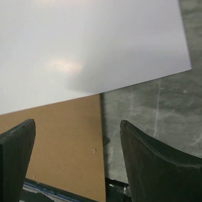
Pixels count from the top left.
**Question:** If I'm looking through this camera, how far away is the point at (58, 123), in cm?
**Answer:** 20.7 centimetres.

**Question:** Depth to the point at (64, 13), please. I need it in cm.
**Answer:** 14.8 centimetres.

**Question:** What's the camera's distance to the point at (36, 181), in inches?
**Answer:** 11.1 inches.

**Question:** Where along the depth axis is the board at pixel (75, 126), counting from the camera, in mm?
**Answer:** 201 millimetres.

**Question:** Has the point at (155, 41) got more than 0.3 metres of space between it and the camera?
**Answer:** No.

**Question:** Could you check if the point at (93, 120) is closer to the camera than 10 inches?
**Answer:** Yes.

